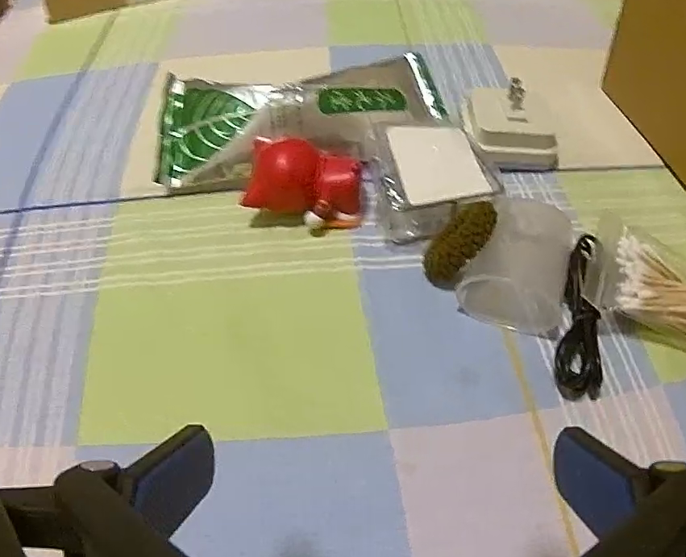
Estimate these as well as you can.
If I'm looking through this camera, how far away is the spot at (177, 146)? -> ~37.0 cm
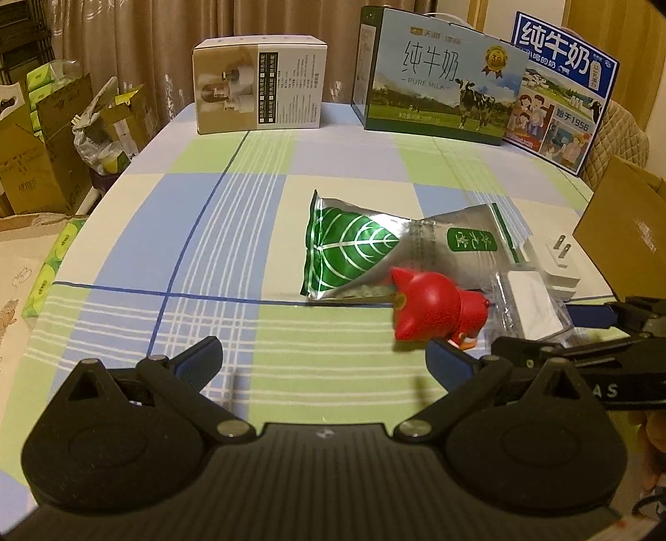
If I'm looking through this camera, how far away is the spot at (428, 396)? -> ~17.5 cm
